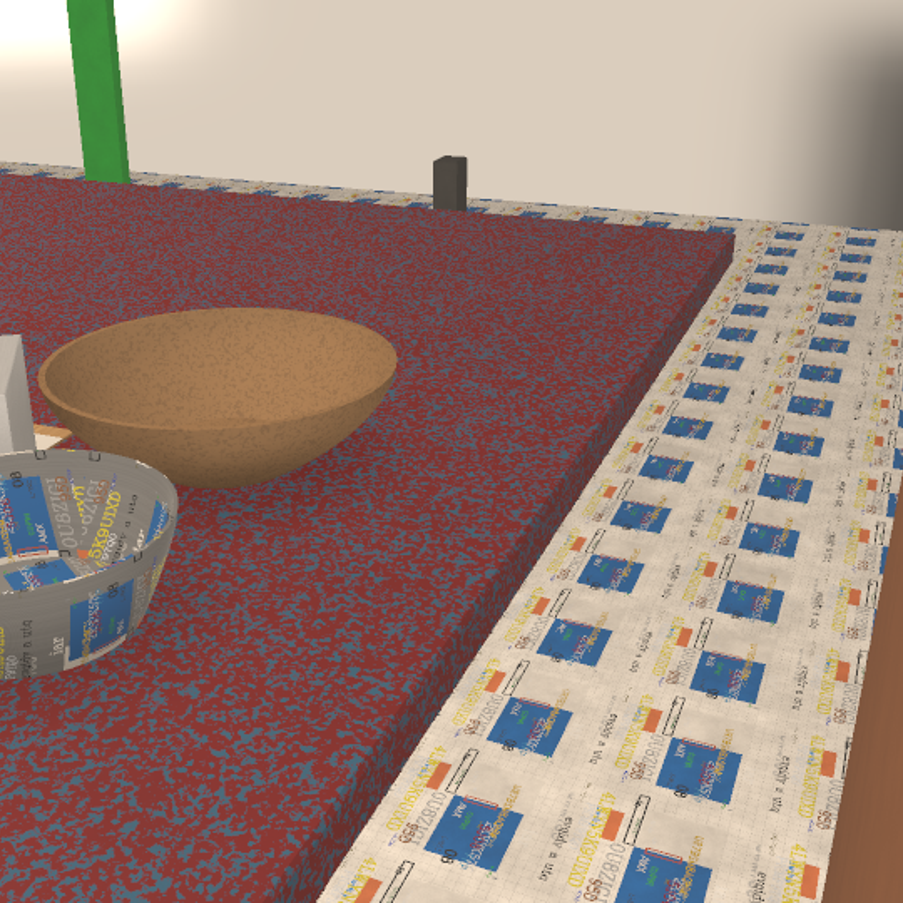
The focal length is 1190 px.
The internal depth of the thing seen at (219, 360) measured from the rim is 2 inches.
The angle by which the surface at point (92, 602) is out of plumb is 18 deg.
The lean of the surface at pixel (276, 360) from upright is 43 deg.
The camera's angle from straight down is 66 deg.
